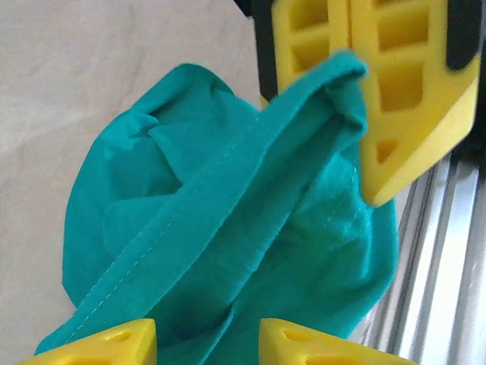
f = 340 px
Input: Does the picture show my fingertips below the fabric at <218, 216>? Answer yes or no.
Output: yes
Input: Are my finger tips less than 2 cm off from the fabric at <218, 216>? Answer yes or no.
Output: no
